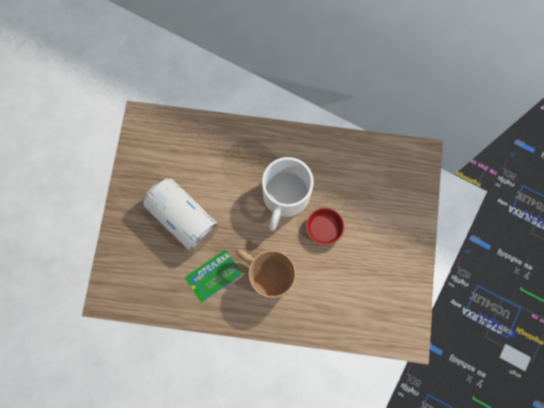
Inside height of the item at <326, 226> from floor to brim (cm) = 2.0 centimeters
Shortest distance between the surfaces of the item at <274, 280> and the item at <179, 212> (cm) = 5.1 centimeters
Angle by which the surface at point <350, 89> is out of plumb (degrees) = 0°
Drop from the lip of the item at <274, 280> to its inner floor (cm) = 6.6 centimeters
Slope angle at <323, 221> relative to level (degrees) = 0°
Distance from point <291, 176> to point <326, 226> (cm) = 11.0 centimeters
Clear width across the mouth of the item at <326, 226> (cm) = 6.2 centimeters
